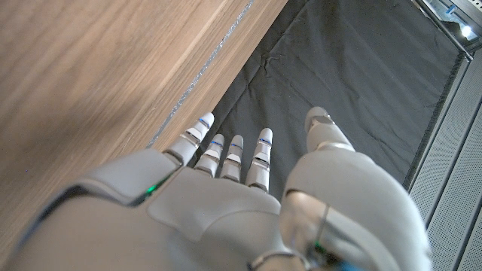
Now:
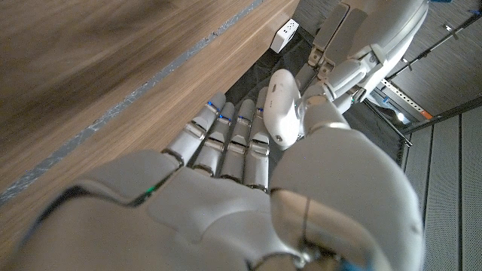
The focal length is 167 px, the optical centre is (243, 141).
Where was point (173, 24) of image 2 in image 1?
out of view
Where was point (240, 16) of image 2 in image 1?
out of view
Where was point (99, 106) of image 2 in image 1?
[229, 22]
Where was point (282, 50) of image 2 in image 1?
out of view
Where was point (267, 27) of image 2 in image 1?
out of view
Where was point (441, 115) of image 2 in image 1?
out of view
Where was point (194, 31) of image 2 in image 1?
out of view
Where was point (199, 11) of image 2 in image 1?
out of view
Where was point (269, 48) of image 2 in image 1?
out of view
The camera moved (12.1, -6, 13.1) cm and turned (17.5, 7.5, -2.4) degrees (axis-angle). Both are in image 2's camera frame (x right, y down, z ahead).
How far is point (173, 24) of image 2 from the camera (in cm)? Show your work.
In image 1: out of view, so can't triangulate
Depth ≈ 23.5 cm
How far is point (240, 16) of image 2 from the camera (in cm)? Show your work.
In image 1: out of view, so can't triangulate
Depth ≈ 37.9 cm
